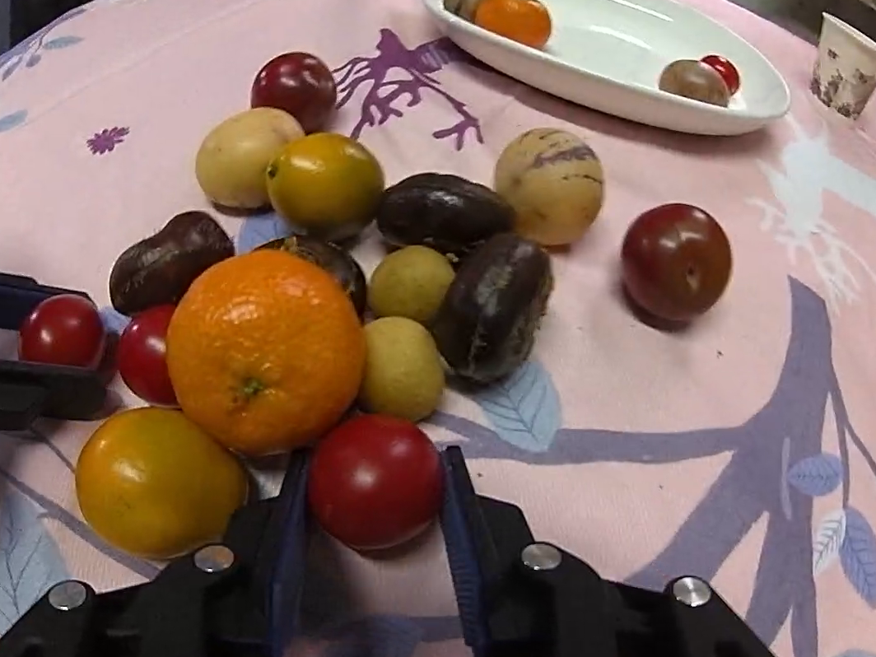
Quick one: the small red fruit at pixel (x=375, y=471) narrower than 50 millimeters? True or false? True.
From the white plate at pixel (x=617, y=32), is the small red fruit at pixel (x=375, y=471) down or up in the frame? Down.
To get to the white plate at pixel (x=617, y=32), must the small red fruit at pixel (x=375, y=471) move right or left in the picture? Right.
Quick one: is the white plate at pixel (x=617, y=32) farther from the lens than the small red fruit at pixel (x=375, y=471), or closer? Farther.
